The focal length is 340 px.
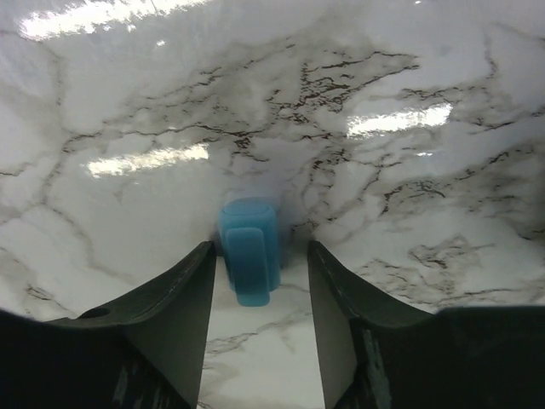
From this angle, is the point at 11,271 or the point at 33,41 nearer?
the point at 33,41

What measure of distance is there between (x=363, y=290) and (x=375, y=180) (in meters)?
0.06

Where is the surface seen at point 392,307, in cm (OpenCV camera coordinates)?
(2.7, 2.3, 7.7)

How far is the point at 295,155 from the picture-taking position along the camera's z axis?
0.13 metres

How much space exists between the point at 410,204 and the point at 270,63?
3.13 inches

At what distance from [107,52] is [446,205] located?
14.2cm

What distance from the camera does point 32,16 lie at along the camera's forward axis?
0.361 feet

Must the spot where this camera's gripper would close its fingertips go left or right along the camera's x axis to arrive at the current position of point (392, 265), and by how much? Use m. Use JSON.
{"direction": "right", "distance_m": 0.060}

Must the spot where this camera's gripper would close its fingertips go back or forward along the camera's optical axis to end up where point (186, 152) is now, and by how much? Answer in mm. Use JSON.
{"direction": "back", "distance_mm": 18}

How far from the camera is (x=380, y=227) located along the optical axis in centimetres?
14.5

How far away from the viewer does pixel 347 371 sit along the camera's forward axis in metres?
0.07

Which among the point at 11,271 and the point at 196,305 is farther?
the point at 11,271

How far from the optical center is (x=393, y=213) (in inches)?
5.56

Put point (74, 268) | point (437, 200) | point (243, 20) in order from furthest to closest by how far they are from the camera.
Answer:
point (74, 268), point (437, 200), point (243, 20)

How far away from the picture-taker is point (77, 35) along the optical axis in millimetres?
112

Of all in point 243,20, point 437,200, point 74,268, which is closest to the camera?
point 243,20

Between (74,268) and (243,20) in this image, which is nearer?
(243,20)

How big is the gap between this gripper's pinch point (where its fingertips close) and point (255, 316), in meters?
0.04

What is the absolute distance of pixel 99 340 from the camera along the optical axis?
0.05 meters

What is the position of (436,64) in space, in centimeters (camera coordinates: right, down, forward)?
(5.5, -4.8, 11.3)

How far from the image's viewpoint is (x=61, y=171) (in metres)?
0.14

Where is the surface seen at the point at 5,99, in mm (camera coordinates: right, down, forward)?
(-100, -40, 123)

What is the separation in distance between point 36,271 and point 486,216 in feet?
0.69

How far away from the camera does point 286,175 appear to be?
135mm

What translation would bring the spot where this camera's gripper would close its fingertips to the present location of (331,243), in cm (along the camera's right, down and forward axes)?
(3.1, -0.3, 0.1)

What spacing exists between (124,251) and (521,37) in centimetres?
17.6

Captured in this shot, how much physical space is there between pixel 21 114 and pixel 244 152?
0.09 meters
